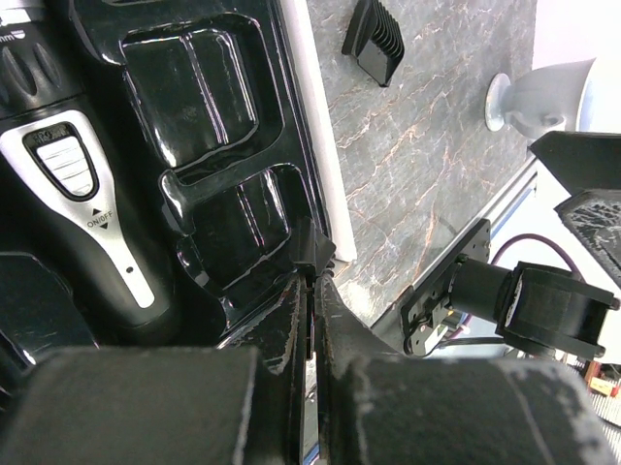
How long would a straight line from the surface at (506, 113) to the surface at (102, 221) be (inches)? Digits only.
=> 16.8
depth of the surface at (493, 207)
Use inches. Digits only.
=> 20.4
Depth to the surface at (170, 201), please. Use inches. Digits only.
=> 5.4
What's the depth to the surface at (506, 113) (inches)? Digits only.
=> 16.4
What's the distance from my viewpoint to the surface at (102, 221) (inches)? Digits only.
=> 4.9
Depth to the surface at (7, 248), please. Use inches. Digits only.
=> 4.2
